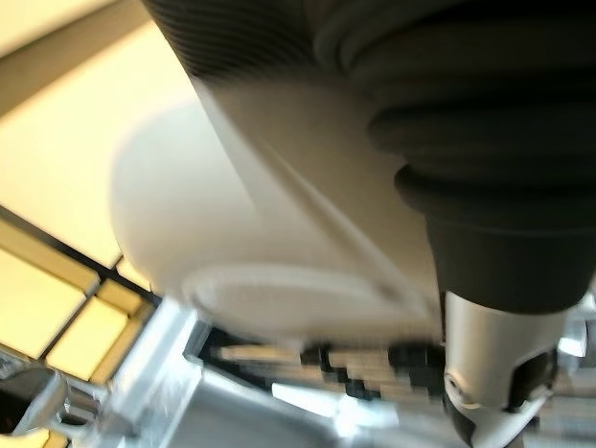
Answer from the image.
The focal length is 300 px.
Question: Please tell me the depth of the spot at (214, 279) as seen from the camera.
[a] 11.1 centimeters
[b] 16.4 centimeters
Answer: [b]

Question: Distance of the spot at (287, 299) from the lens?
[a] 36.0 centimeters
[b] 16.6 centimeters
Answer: [b]

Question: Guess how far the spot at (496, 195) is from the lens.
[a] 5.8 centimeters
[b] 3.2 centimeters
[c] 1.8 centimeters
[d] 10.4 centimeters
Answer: [a]

